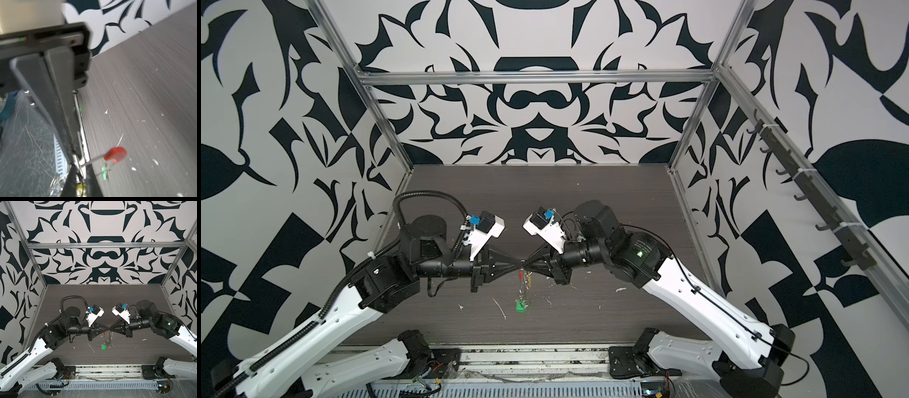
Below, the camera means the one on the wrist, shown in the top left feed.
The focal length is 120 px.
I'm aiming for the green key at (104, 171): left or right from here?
Right

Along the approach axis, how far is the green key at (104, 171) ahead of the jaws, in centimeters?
Approximately 17.9 cm

